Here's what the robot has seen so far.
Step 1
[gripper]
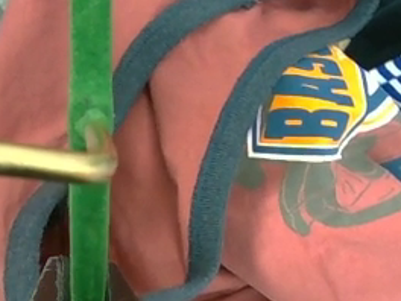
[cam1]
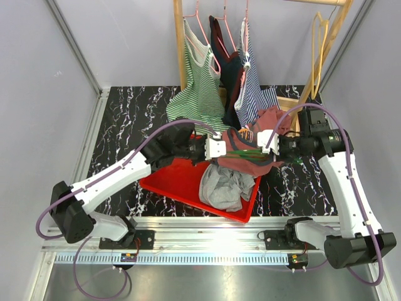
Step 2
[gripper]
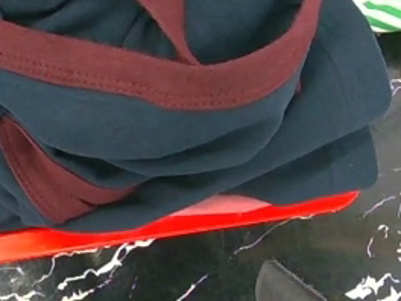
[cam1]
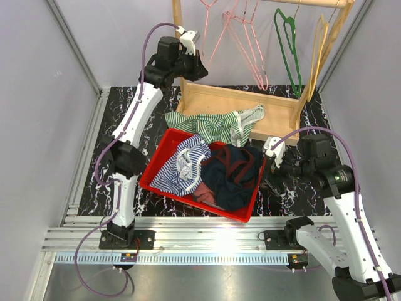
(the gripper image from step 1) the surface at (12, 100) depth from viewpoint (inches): 10
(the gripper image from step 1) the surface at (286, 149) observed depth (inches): 11
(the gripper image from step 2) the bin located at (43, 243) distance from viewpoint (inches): 11
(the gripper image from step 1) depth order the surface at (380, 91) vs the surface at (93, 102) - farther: surface at (380, 91)
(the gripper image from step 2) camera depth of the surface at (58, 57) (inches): 8
